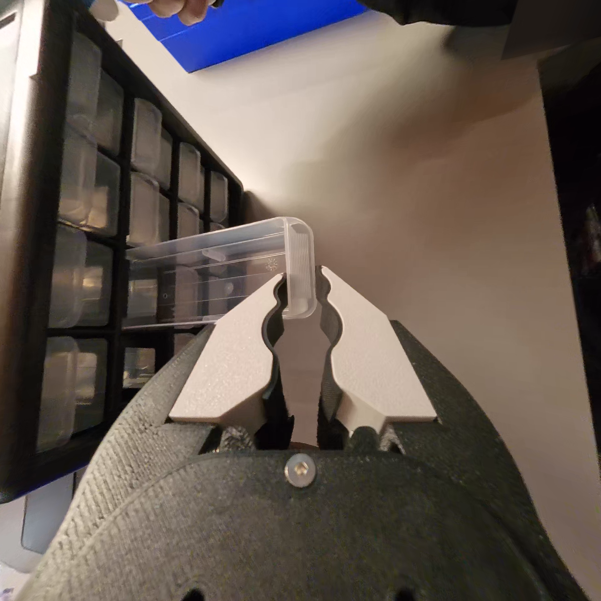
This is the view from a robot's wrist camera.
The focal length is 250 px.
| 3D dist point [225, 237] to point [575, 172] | 42cm |
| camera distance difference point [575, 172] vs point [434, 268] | 4cm |
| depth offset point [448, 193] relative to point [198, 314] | 7cm |
